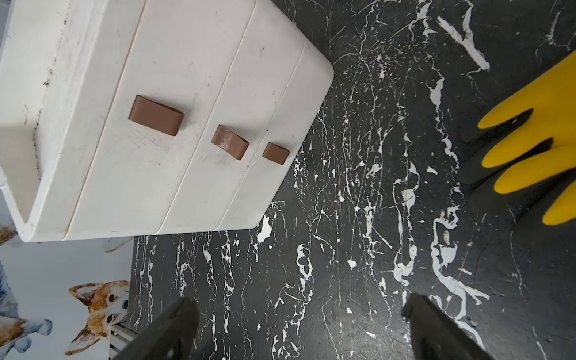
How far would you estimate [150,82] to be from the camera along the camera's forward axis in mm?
195

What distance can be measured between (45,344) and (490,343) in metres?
0.83

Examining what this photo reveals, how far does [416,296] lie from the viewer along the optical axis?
0.308 feet

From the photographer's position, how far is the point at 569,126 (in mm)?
173

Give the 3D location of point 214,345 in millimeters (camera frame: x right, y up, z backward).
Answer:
(-122, -260, -435)

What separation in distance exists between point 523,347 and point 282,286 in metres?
0.26

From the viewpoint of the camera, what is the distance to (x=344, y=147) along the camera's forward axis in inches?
12.50

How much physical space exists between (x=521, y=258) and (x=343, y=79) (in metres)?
0.26

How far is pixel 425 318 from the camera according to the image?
0.09 metres

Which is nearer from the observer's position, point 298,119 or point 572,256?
point 572,256

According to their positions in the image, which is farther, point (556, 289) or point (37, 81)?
point (37, 81)

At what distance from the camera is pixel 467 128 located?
221mm

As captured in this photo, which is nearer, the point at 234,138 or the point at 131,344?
the point at 131,344

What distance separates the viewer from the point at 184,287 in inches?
19.95

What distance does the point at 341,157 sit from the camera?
319 millimetres

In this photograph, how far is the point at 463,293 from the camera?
22.5 centimetres

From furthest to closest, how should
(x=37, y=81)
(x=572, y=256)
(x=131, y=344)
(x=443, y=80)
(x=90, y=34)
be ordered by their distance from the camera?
1. (x=37, y=81)
2. (x=443, y=80)
3. (x=572, y=256)
4. (x=90, y=34)
5. (x=131, y=344)

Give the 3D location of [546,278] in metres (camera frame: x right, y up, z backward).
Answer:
(0.213, -0.075, -0.192)

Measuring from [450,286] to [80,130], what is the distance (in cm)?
33.7

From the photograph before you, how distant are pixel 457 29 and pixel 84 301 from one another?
0.88m

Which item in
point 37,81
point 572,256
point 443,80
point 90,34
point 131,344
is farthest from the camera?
point 37,81

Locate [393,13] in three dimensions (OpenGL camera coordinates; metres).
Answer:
(0.133, 0.195, -0.292)

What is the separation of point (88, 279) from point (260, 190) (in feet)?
1.87
